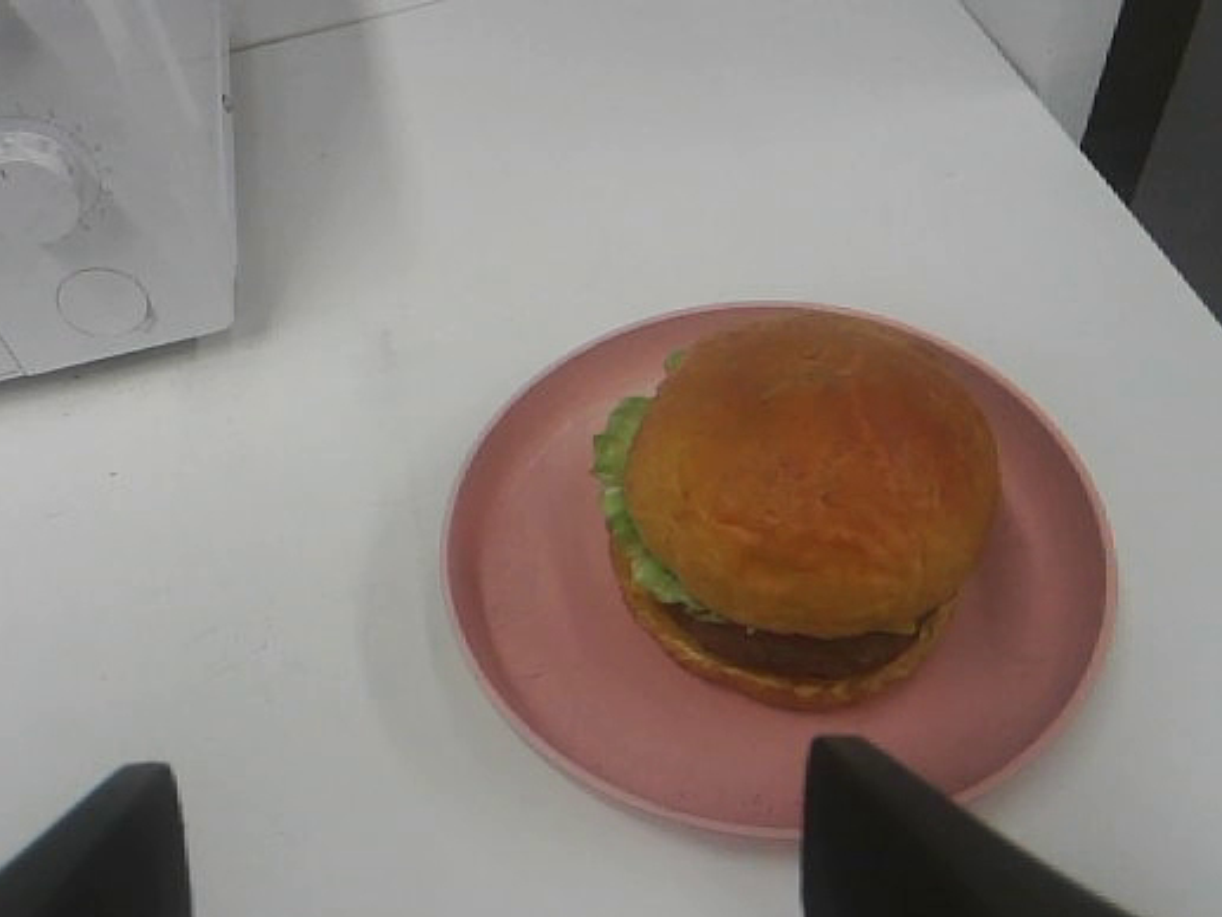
1. In this image, is the burger at 809,502 narrower than 6 centimetres? (Y/N)
N
2. What's the range from the camera to the pink plate at 544,641, in centimeters?
40.5 centimetres
3. Compute the depth of the burger at 809,502 in camera coordinates. I need it in centimeters.
31.0 centimetres
